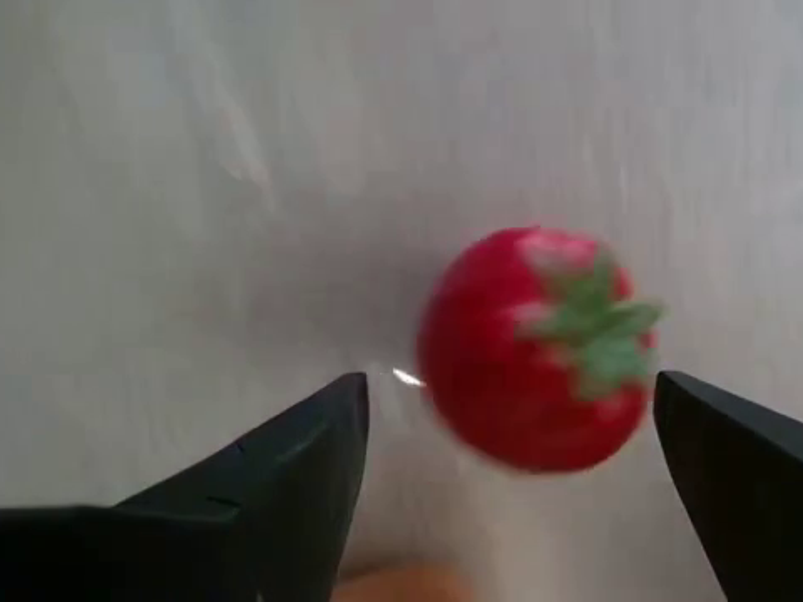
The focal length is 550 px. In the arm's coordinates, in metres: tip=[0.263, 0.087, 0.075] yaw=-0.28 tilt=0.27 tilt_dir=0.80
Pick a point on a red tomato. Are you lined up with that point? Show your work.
Red tomato: pixel (536, 328)
Spot straight below the gripper: (499, 367)
Error right in the image ≈ 0.009 m
Error up in the image ≈ 0.010 m
Image right, in the arm's axes = (cos(yaw), sin(yaw)) = (cos(-0.28), sin(-0.28)) = (0.961, -0.276)
Image up, in the arm's axes = (-sin(yaw), cos(yaw)) = (0.276, 0.961)
Move = error right × image right + error up × image up = 0.009 × (0.961, -0.276) + 0.010 × (0.276, 0.961) = (0.011, 0.007) m
Goal = tip + move = (0.263, 0.087) + (0.011, 0.007) = (0.274, 0.094) m
Length of the move = √(0.011² + 0.007²) = 0.013 m
Lined up (within 0.02 m)? 0.013 < 0.02, so yes
